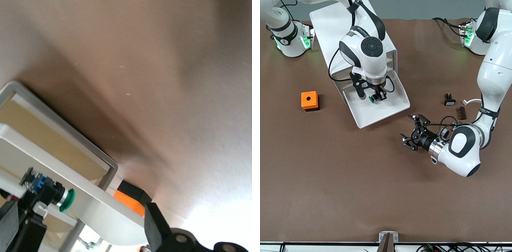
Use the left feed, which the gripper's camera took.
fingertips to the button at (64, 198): 5 inches
